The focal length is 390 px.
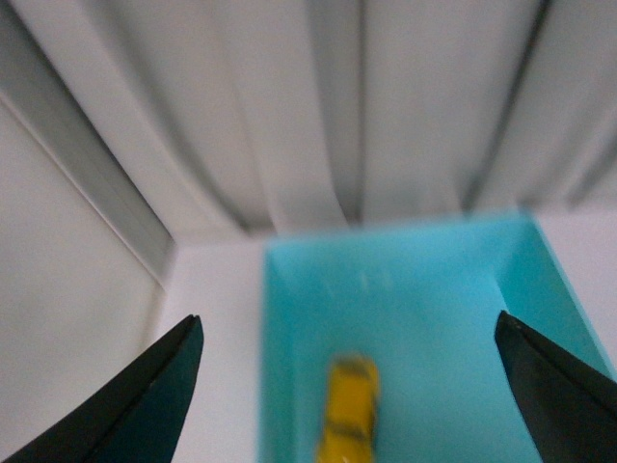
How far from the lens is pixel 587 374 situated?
0.076 m

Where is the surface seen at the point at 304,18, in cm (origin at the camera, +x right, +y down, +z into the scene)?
(-0.3, -14.8, 25.9)

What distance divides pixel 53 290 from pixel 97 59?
19.0cm

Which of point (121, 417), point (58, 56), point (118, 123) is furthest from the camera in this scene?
point (118, 123)

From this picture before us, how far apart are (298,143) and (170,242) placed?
0.662 ft

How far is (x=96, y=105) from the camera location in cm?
31.2

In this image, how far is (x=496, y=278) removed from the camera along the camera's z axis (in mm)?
390

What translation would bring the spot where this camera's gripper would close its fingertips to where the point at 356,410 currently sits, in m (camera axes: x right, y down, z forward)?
(0.029, 0.115, 0.199)

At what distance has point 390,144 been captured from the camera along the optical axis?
377mm

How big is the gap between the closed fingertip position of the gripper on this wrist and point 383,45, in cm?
24.8

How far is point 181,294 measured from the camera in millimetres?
419

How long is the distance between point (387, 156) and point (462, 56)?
11.8cm

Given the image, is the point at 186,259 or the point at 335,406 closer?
the point at 335,406

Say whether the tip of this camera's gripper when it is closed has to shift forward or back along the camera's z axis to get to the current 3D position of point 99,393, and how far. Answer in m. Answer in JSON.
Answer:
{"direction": "back", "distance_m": 0.031}

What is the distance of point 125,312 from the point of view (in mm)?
408

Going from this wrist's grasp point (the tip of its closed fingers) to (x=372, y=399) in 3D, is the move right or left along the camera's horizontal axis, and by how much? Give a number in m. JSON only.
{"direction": "right", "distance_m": 0.044}

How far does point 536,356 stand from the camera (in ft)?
0.274

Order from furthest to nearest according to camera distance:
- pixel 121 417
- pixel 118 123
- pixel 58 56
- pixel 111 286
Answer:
pixel 111 286 > pixel 118 123 > pixel 58 56 > pixel 121 417

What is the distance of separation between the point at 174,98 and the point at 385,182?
23.2cm

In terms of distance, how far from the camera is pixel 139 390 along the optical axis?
71 millimetres

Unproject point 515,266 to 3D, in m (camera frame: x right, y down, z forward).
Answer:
(0.193, 0.028, 0.356)

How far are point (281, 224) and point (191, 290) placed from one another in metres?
0.130

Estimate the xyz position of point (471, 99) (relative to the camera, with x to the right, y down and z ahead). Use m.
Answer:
(0.146, -0.122, 0.341)

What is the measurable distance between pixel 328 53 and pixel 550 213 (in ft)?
1.007

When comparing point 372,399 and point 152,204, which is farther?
point 152,204

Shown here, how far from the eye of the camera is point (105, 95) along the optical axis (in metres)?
0.302

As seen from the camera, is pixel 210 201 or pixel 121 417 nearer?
pixel 121 417
